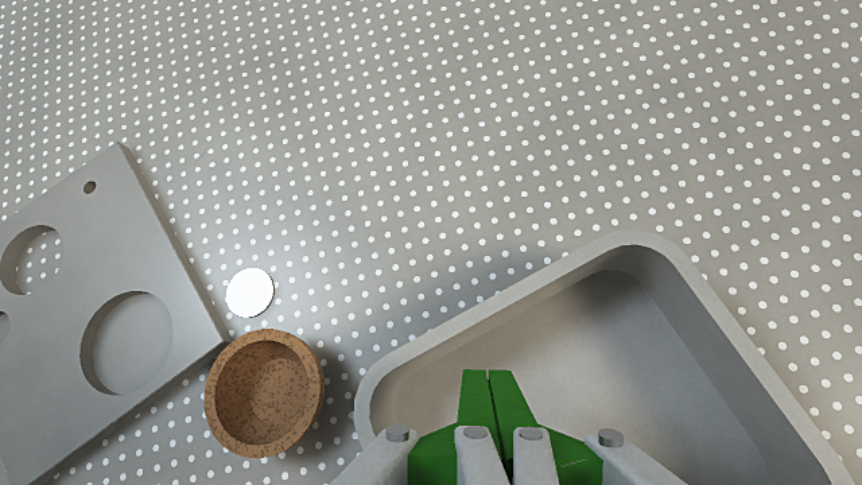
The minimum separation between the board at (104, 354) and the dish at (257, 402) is 1 centimetre.
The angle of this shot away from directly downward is 19 degrees.
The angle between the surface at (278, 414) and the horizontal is 0 degrees.
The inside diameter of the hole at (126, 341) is 5 centimetres.
